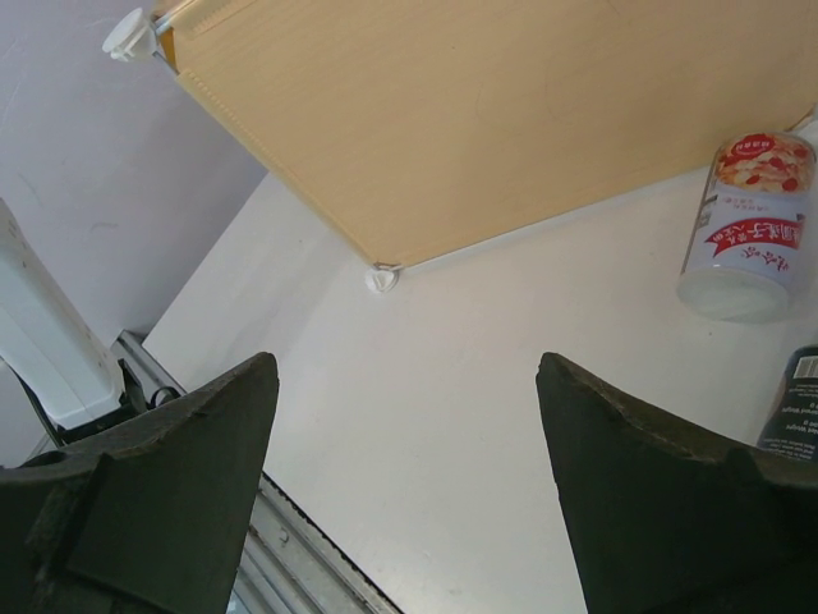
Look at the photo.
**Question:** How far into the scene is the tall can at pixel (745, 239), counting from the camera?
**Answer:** The depth is 0.317 meters.

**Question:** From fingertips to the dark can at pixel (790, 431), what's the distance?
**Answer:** 0.234 meters from the fingertips.

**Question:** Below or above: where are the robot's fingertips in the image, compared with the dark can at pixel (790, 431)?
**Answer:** The robot's fingertips appear above the dark can at pixel (790, 431) in the image.

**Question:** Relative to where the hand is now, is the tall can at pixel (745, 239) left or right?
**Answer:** Right.

